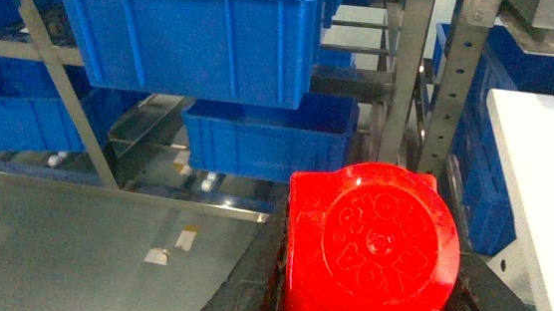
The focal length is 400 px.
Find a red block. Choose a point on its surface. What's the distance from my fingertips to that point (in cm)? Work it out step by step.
Where the fingertips would meet: pixel (350, 212), depth ≈ 10.1 cm
Red block: pixel (374, 248), depth ≈ 7.1 cm
Forward = object depth - fingertip depth = 7.1 - 10.1 = -3.0 cm
Right of the fingertips ≈ 0.1 cm
Down from the fingertips ≈ 0.0 cm
Straight-line distance = √(forward² + right² + down²) = √((-3.0)² + 0.1² + 0.0²) = 3.0 cm
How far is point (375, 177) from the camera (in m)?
0.078
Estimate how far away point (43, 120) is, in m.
1.055
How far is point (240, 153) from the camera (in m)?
1.021
